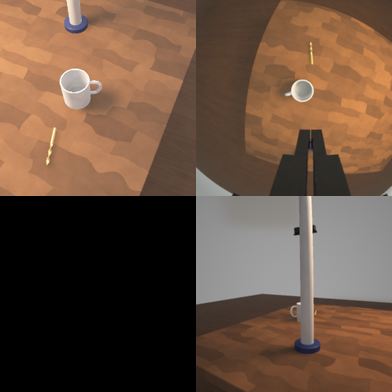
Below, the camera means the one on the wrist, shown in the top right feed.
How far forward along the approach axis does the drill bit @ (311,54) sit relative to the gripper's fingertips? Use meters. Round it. Around 0.34 meters
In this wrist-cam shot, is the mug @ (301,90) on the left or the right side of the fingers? Left
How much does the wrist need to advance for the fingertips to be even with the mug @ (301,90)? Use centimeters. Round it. Around 34 centimeters
